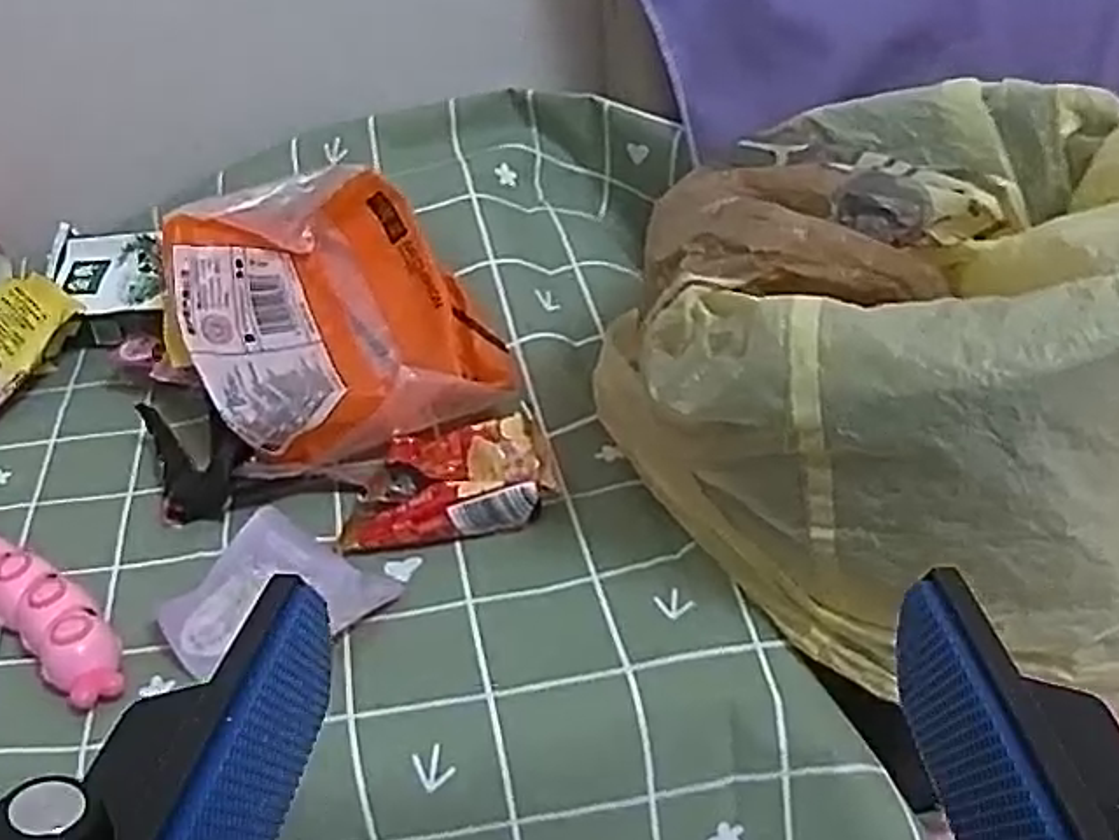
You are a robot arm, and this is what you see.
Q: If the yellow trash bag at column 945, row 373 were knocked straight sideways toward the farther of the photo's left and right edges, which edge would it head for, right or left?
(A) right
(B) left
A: B
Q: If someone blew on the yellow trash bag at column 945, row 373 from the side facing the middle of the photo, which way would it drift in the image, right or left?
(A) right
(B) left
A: A
